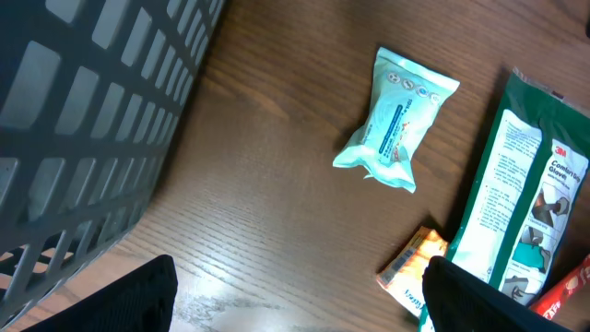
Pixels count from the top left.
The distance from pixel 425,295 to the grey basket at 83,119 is 5.6 inches.
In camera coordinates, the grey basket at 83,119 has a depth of 4.7 inches.
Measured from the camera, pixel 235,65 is 11.8 inches away.
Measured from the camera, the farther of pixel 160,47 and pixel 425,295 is pixel 160,47.
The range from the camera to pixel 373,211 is 12.2 inches.
